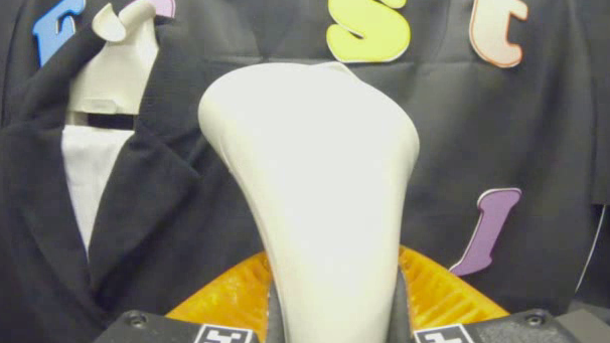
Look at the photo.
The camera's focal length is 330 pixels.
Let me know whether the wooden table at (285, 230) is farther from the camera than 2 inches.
Not in view.
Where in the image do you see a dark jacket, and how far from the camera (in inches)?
(132, 212), 10.3 inches
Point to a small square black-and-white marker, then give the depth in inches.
(221, 341), 2.8 inches
